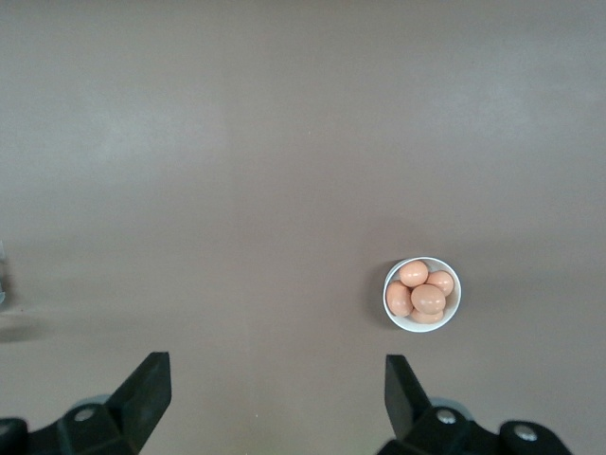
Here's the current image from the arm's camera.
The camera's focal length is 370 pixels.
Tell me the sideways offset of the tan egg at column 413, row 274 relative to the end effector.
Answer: Right by 177 millimeters.
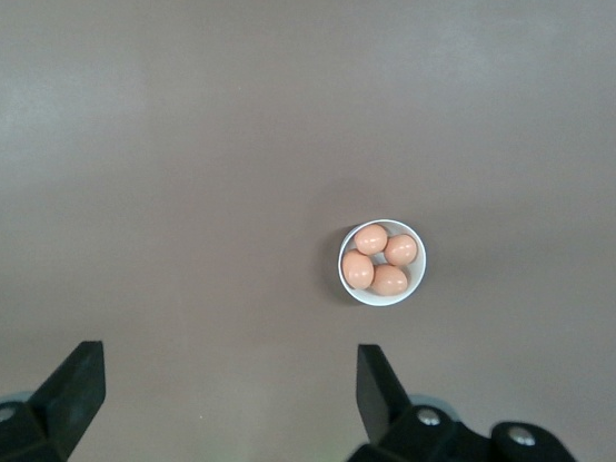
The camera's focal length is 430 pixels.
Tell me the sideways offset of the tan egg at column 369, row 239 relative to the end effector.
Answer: Right by 156 millimeters.
